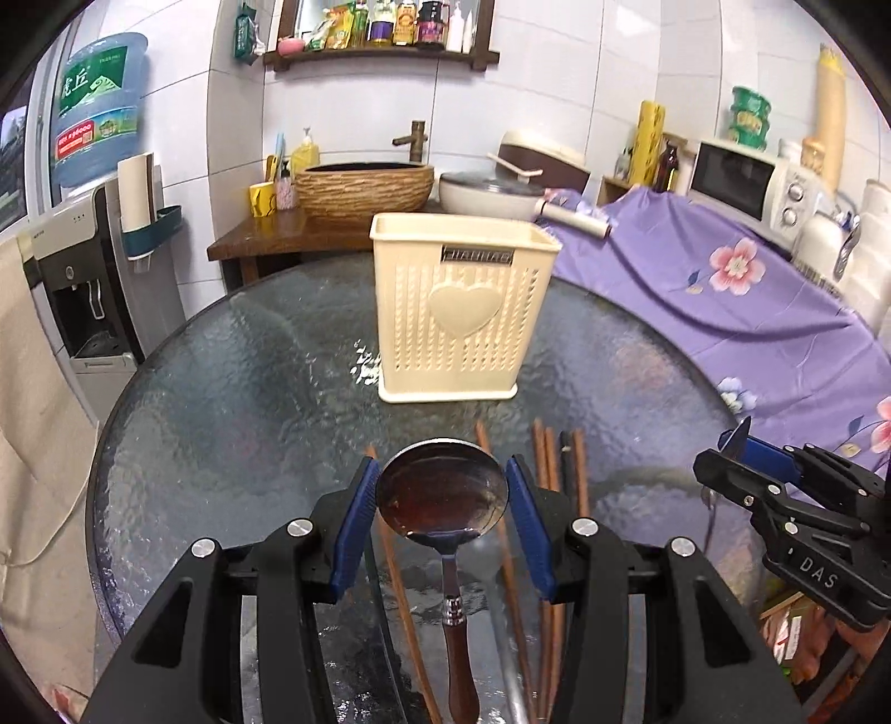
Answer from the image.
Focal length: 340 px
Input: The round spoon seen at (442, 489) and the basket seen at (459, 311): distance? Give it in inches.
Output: About 6.9 inches.
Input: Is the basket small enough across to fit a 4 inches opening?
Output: nope
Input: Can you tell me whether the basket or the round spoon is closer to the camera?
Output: The round spoon is nearer the lens.
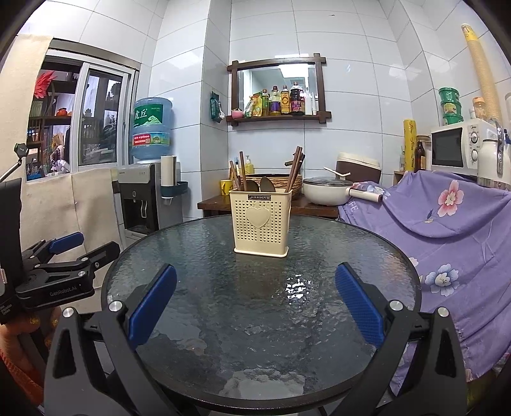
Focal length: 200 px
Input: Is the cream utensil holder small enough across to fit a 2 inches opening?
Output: nope
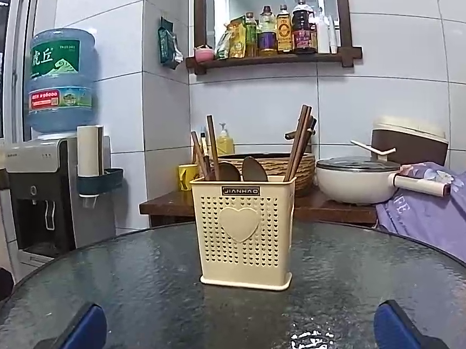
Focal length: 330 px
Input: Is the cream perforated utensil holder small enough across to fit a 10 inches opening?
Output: yep
